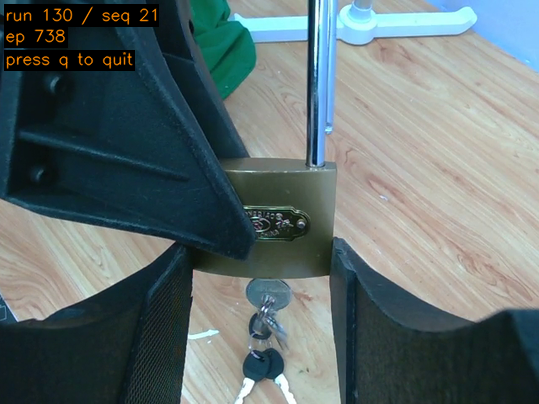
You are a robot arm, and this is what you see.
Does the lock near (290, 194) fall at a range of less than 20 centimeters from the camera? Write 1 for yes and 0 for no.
1
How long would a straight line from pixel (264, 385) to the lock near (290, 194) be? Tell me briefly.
Straight-line distance, pixel (264, 385) to the lock near (290, 194): 24.4 centimeters.
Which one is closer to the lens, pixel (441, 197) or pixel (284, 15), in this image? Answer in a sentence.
Comparing pixel (441, 197) and pixel (284, 15), the smaller distance from the camera belongs to pixel (441, 197).
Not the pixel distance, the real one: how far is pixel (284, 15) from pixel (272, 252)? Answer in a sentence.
Pixel (272, 252) lies at a distance from pixel (284, 15) of about 50.9 centimeters.
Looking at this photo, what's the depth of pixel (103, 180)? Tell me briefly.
Pixel (103, 180) is at a depth of 12.0 centimeters.
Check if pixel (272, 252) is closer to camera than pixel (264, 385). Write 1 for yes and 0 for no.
1
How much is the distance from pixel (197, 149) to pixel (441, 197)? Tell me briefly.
Going straight from pixel (197, 149) to pixel (441, 197) covers 37.2 centimeters.
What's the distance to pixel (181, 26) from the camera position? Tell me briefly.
Judging by eye, pixel (181, 26) is 12.6 centimeters from the camera.
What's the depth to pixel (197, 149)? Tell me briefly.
Pixel (197, 149) sits 11.3 centimeters from the camera.
